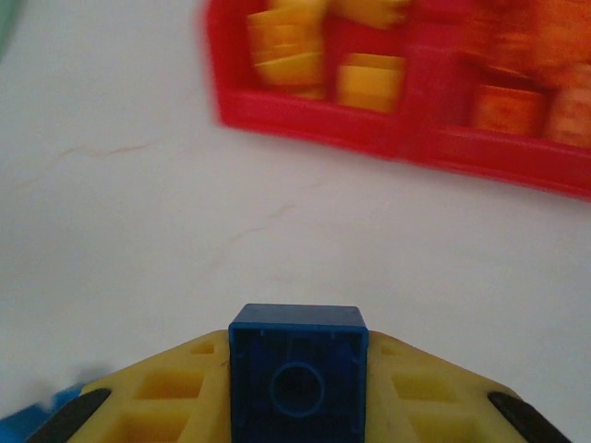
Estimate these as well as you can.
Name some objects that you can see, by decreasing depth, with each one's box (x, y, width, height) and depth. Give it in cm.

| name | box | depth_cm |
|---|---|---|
| orange toy brick | [473, 85, 70, 51] | 21.9 |
| yellow toy brick | [337, 54, 67, 59] | 21.8 |
| yellow toy brick | [247, 4, 77, 87] | 20.4 |
| orange toy brick | [488, 5, 46, 72] | 20.3 |
| orange toy brick | [545, 88, 46, 60] | 19.8 |
| red plastic tray | [205, 0, 386, 198] | 19.2 |
| orange toy brick | [534, 0, 57, 69] | 18.3 |

